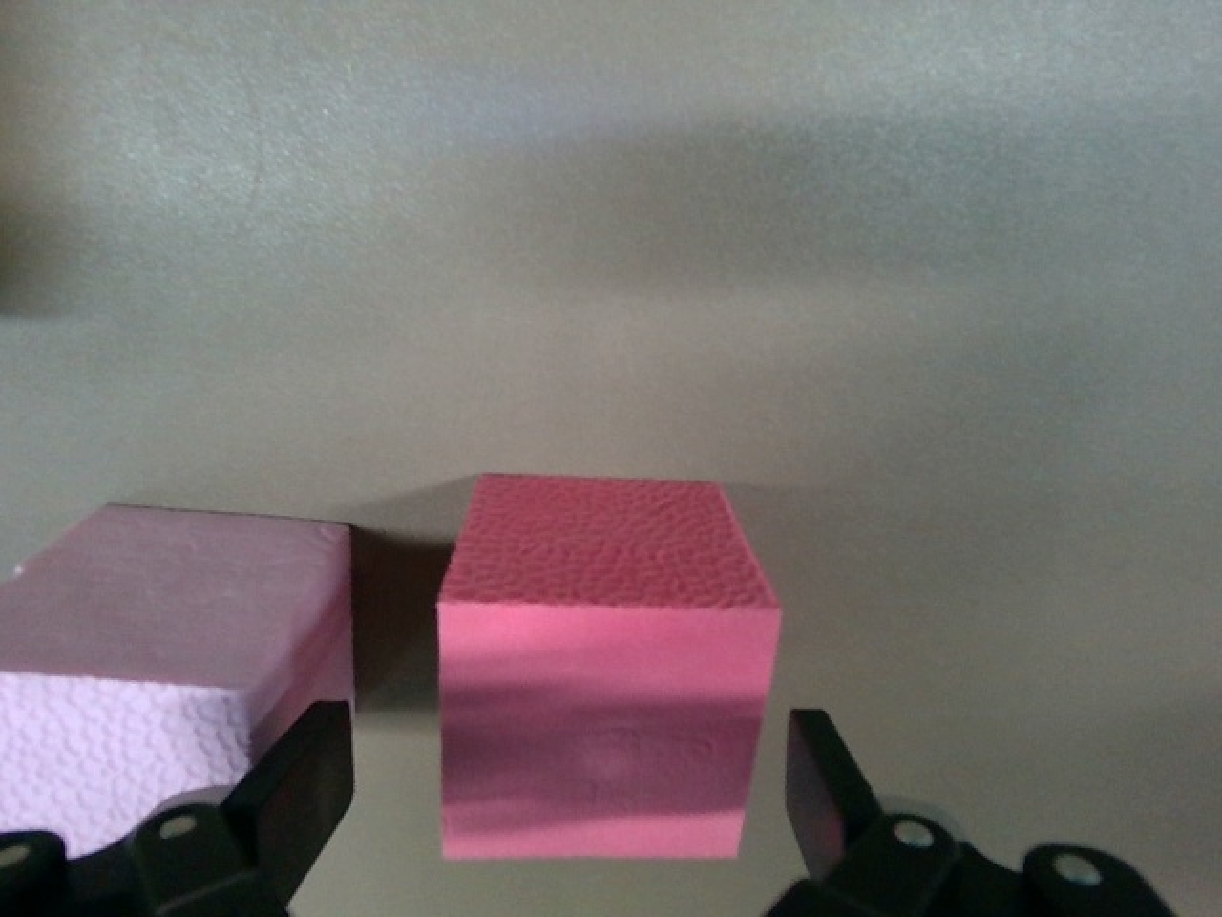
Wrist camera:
Question: How far is it from the pink block seen at <172, 648> over to the red block seen at <610, 707>?
1. 3.2 centimeters
2. 2.0 centimeters
3. 8.1 centimeters
4. 5.1 centimeters
Answer: 3

